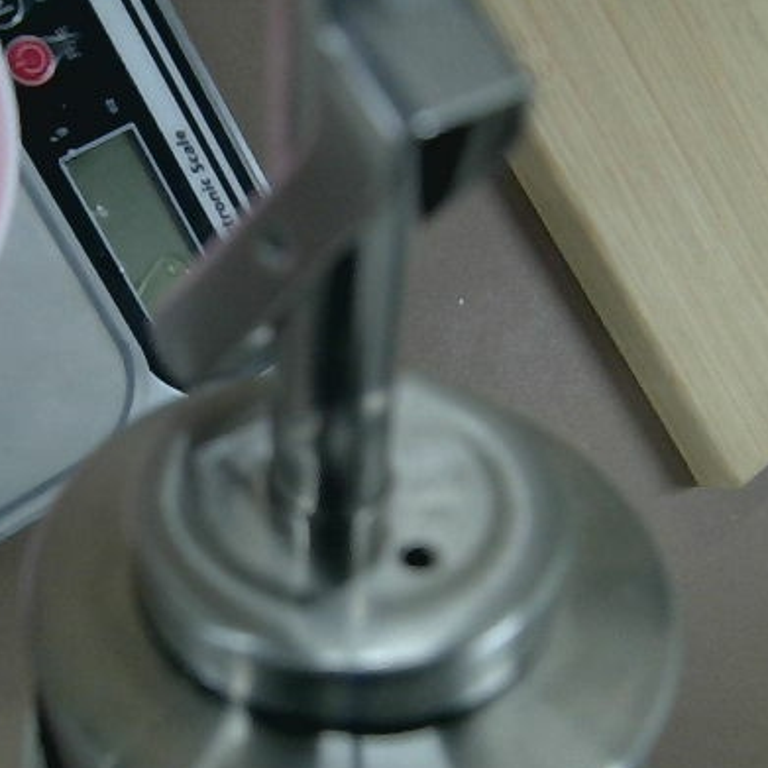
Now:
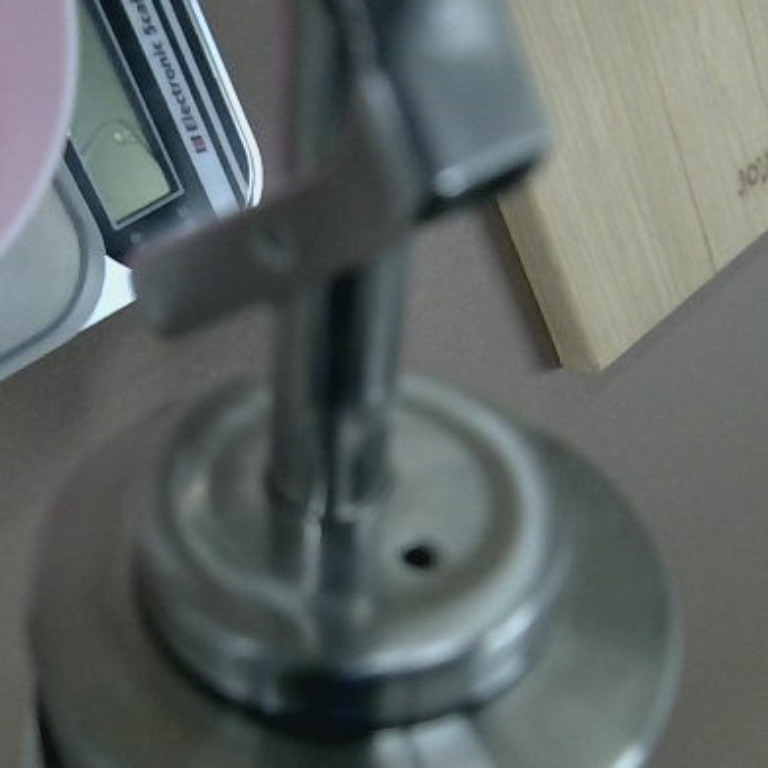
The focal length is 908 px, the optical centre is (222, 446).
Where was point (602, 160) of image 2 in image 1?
[708, 258]
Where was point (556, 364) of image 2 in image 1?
[691, 482]
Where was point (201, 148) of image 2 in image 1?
hidden
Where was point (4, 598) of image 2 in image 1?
hidden
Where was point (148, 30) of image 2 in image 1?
[196, 169]
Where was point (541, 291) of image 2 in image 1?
[658, 401]
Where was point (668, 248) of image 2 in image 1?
out of view
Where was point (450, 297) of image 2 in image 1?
[553, 413]
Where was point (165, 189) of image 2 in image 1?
hidden
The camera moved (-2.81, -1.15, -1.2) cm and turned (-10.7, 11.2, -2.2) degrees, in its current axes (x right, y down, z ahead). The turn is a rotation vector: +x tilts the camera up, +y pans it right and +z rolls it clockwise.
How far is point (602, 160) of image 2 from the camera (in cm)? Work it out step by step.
Match in image 1: (708, 258)
Lens distortion: small
Corrected for the turn = (708, 258) rotated by (10.7, -11.2, 2.2) degrees = (527, 111)
Parallax in x = 527 − 602 = -75 px
Pixels from centre = 527 − 222 = 305 px
Depth = (focal length × move right − pixels from centre × move ahead) / parallax = (908 × (-2.81) − 305 × (-1.2)) / (-75) = (-2551.48 − (-366)) / (-75) = -2185.48 / (-75) = 29.1 cm
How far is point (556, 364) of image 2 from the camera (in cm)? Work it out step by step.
Match in image 1: (691, 482)
Lens distortion: small
Corrected for the turn = (691, 482) rotated by (10.7, -11.2, 2.2) degrees = (488, 328)
Parallax in x = 488 − 556 = -68 px
Pixels from centre = 488 − 222 = 266 px
Depth = (focal length × move right − pixels from centre × move ahead) / parallax = (908 × (-2.81) − 266 × (-1.2)) / (-68) = (-2551.48 − (-319.2)) / (-68) = -2232.28 / (-68) = 32.8 cm
